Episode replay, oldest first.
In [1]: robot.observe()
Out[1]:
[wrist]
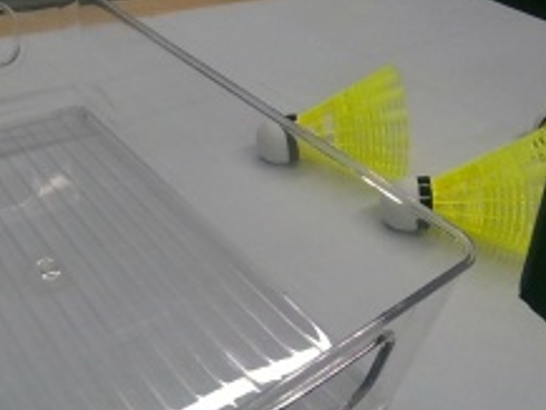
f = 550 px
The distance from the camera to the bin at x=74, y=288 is 22 cm.
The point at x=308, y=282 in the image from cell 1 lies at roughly 25 cm from the camera.
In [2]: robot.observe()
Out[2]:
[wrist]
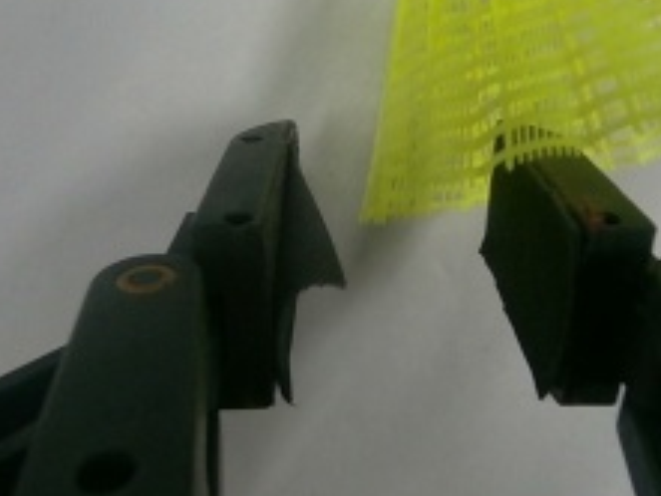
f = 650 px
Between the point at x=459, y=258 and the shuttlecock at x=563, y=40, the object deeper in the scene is the point at x=459, y=258.
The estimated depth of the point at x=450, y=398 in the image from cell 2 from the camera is 13 cm.
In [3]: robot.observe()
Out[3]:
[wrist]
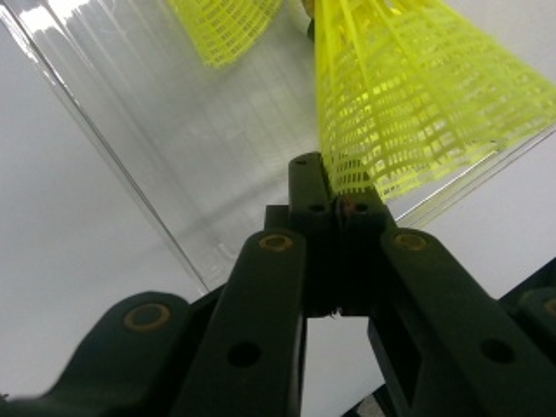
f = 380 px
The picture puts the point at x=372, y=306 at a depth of 9 cm.
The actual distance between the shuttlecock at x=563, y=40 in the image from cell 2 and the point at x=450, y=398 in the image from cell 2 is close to 7 cm.
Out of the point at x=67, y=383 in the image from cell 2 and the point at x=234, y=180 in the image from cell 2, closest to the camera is the point at x=67, y=383 in the image from cell 2.
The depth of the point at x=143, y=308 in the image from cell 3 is 6 cm.
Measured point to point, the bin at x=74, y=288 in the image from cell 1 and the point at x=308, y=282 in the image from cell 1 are 10 cm apart.
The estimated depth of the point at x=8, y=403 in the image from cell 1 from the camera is 17 cm.
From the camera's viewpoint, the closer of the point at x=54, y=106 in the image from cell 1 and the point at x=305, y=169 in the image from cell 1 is the point at x=305, y=169 in the image from cell 1.
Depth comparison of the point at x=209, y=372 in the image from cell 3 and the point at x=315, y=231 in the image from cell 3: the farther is the point at x=315, y=231 in the image from cell 3.
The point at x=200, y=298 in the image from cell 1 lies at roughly 23 cm from the camera.
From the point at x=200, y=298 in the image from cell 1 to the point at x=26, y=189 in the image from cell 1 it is 11 cm.
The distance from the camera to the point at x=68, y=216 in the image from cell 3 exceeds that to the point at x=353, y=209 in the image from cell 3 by 8 cm.
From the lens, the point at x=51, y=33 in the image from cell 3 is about 16 cm away.
